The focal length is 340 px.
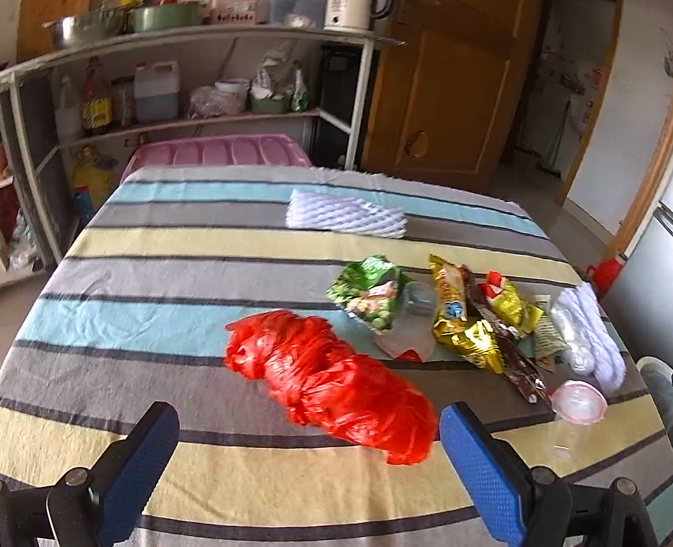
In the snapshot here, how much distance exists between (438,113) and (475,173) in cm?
43.2

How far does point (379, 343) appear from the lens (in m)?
0.224

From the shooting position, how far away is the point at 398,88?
1.090 m

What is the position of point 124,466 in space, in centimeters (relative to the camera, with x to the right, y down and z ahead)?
(-5.3, 4.7, 6.2)

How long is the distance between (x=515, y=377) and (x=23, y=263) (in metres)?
1.263

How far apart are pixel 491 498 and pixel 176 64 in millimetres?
1253

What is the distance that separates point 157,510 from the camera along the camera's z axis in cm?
11.7

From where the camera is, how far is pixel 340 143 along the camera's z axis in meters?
1.208

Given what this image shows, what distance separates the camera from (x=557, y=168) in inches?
118.54

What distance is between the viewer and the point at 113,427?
0.475 ft

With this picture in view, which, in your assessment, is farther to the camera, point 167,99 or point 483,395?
point 167,99

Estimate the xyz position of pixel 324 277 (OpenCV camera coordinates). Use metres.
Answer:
(-0.009, 0.003, 0.272)

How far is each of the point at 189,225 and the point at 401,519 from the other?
11.74 inches

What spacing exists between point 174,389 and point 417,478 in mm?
149

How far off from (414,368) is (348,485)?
9.2 centimetres

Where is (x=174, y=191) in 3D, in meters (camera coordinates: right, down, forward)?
(-0.185, -0.099, 0.354)

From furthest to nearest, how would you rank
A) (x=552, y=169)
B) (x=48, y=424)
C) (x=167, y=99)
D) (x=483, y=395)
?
(x=552, y=169) > (x=167, y=99) > (x=483, y=395) > (x=48, y=424)

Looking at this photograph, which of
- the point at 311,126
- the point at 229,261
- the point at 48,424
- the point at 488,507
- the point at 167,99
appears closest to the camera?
the point at 488,507

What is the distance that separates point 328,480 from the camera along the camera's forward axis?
150 millimetres

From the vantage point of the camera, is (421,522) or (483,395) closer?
(421,522)

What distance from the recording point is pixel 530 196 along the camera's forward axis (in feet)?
7.030

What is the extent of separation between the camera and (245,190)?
14.61 inches
